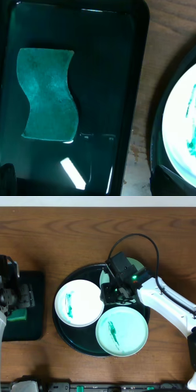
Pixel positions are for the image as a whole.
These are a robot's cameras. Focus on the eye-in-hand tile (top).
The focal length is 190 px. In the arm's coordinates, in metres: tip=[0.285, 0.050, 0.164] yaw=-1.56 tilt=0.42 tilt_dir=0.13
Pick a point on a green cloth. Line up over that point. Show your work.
Green cloth: pixel (47, 94)
Where the gripper would land: (89, 125)
Error right in the picture ≈ -0.053 m
Error up in the picture ≈ 0.042 m
Picture right, in the arm's axes = (cos(yaw), sin(yaw)) = (cos(-1.56), sin(-1.56)) = (0.011, -1.000)
Picture up, in the arm's axes = (-sin(yaw), cos(yaw)) = (1.000, 0.011)
Move = error right · picture right + error up · picture up = -0.053 · (0.011, -1.000) + 0.042 · (1.000, 0.011) = (0.041, 0.053) m
New position = tip + move = (0.285, 0.050) + (0.041, 0.053) = (0.326, 0.103) m
Length of the move = √(0.041² + 0.053²) = 0.067 m
Lined up to begin with (within 0.02 m)? 0.067 ≥ 0.02, so no
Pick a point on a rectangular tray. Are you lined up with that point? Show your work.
Rectangular tray: pixel (130, 88)
Where the gripper would land: (89, 125)
Error right in the picture ≈ 0.054 m
Error up in the picture ≈ 0.052 m
Picture right, in the arm's axes = (cos(yaw), sin(yaw)) = (cos(-1.56), sin(-1.56)) = (0.011, -1.000)
Picture up, in the arm's axes = (-sin(yaw), cos(yaw)) = (1.000, 0.011)
Move = error right · picture right + error up · picture up = 0.054 · (0.011, -1.000) + 0.052 · (1.000, 0.011) = (0.053, -0.053) m
New position = tip + move = (0.285, 0.050) + (0.053, -0.053) = (0.338, -0.003) m
Length of the move = √(0.053² + (-0.053)²) = 0.075 m
Lined up (within 0.02 m)? 0.075 ≥ 0.02, so no
